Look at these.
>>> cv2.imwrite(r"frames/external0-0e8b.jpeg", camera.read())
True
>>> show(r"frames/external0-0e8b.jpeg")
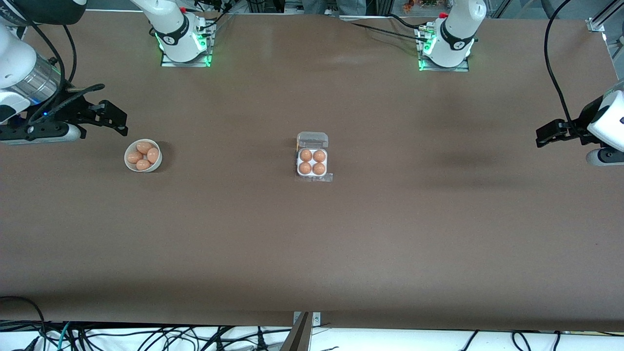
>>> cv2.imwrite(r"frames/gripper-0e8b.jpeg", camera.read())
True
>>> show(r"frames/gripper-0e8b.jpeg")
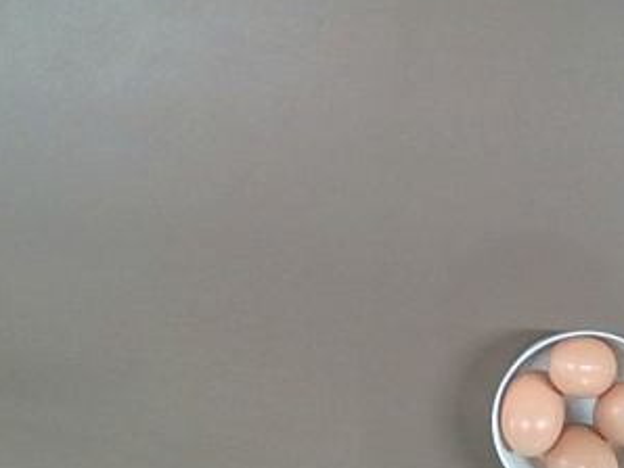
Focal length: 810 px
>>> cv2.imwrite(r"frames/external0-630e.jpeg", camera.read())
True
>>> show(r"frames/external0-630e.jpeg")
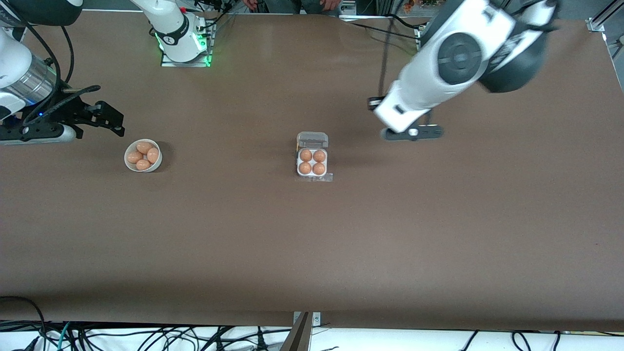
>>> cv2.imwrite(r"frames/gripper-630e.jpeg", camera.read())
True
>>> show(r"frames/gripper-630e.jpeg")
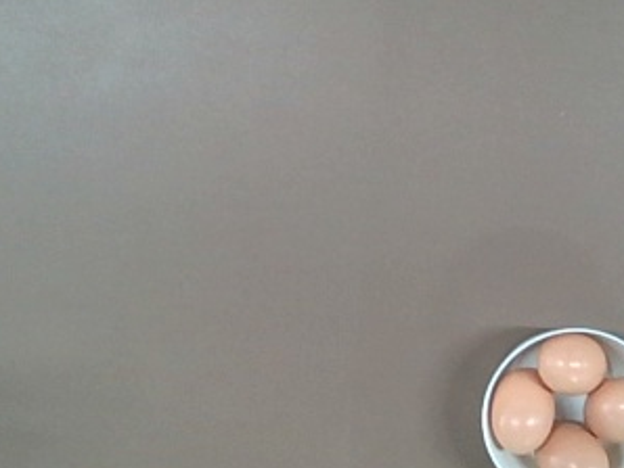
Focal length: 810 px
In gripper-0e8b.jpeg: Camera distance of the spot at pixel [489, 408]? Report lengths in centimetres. 56.0 centimeters
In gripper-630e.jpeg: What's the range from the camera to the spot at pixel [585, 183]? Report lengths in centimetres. 53.4 centimeters
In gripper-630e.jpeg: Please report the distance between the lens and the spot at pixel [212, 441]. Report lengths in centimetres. 58.8 centimeters
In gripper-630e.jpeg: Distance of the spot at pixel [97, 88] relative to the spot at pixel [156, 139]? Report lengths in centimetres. 5.2 centimeters
